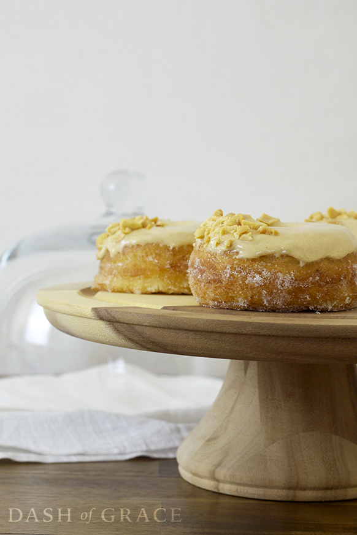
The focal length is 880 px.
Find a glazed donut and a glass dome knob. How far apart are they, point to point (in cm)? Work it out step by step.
Glazed donut: pixel (145, 256), depth ≈ 52.8 cm
Glass dome knob: pixel (125, 193), depth ≈ 68.2 cm
Gap across the image ≈ 5.5 cm
Depth gap = 68.2 - 52.8 = 15.4 cm
Total distance = √(gap across the image² + depth gap²) = √(5.5² + 15.4²) = 16.4 cm
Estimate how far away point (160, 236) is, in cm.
52.7
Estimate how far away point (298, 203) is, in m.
0.928
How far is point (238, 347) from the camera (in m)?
0.415
